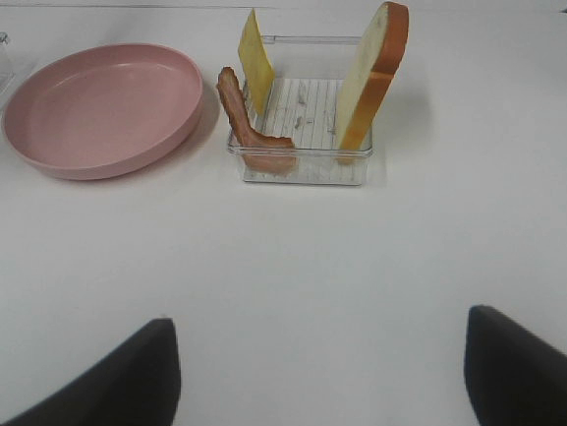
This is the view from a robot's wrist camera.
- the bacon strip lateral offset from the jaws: Left by 0.03 m.
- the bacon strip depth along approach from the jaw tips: 0.34 m.
